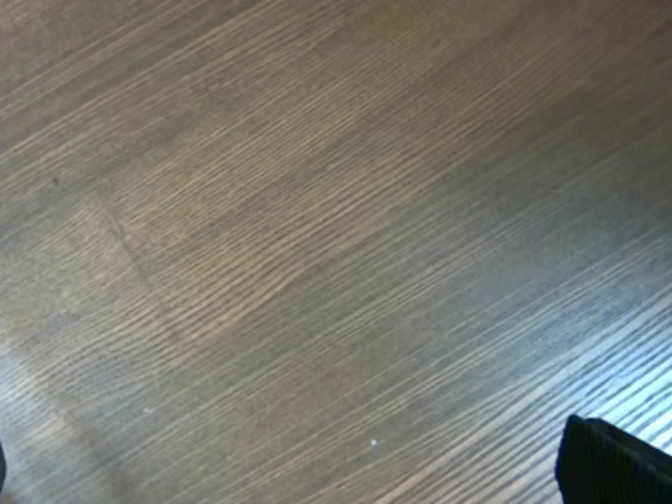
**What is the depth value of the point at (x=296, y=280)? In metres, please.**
about 0.310 m

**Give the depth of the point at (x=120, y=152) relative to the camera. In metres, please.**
about 0.304 m

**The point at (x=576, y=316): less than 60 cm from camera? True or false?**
true

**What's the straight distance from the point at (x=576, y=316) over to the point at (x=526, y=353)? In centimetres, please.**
about 3.4 cm

